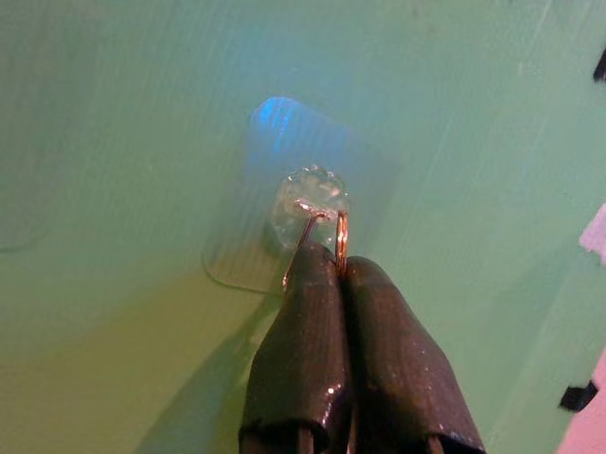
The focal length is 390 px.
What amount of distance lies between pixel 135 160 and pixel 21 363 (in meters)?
0.053

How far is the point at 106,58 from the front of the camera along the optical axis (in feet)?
0.256

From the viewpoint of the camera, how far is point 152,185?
90 mm

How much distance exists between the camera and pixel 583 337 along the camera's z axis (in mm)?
221

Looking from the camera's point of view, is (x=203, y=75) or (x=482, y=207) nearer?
(x=203, y=75)

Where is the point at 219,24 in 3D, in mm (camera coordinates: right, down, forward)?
(-20, -46, 87)

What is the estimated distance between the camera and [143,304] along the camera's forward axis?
0.097 meters

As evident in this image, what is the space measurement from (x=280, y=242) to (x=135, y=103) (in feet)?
0.166

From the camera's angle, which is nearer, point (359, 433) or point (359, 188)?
point (359, 433)

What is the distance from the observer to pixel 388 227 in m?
0.128

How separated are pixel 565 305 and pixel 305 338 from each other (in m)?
0.196

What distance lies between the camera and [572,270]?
0.636 ft

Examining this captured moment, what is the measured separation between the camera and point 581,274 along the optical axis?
0.654 ft

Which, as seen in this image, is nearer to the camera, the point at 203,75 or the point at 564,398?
the point at 203,75

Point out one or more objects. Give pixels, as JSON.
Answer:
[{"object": "thin gold-coloured key ring", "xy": [342, 241]}, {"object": "clear plastic adhesive hook", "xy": [305, 206]}]

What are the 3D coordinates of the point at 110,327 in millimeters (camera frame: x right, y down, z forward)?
(-48, 25, 94)

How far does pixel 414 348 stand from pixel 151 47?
0.080m

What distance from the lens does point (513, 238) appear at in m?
0.163
